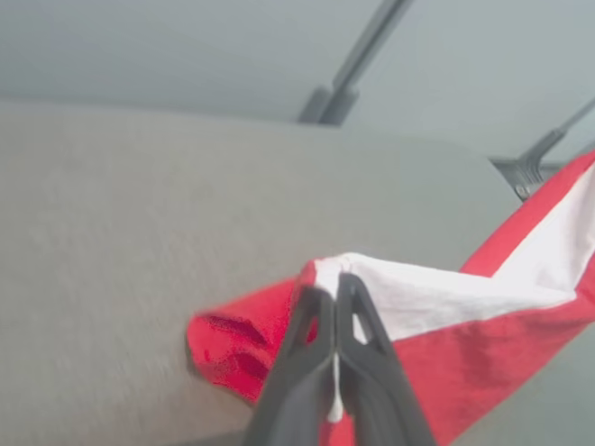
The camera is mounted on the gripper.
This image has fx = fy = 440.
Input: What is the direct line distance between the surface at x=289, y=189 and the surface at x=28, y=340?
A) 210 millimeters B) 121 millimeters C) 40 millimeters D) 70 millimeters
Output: A
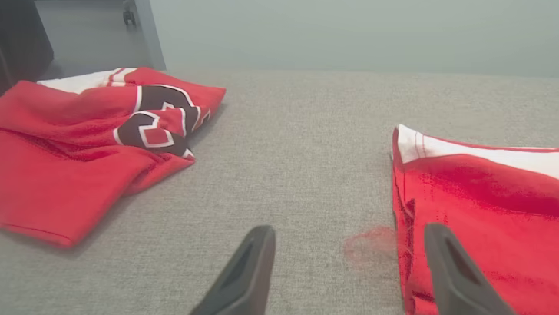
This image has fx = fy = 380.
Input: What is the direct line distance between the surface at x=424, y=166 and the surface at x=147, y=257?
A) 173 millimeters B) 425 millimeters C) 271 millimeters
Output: A
